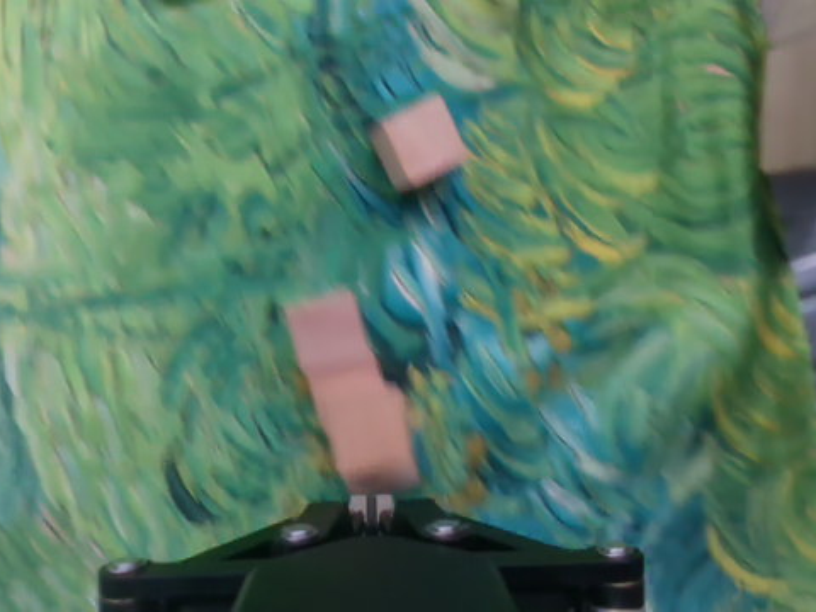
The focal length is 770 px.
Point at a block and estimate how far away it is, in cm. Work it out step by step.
Location: (420, 147)
Edges: (383, 162), (456, 126)
Size in the image = sqrt((456 - 383)**2 + (162 - 126)**2) = 81 px
Actual size ~ 3.6 cm
Distance = focal length * actual size / size in the image = 770 * 3.6 / 81 = 34.2 cm
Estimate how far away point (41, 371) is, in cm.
33.3
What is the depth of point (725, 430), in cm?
39.6
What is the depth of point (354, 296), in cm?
33.1
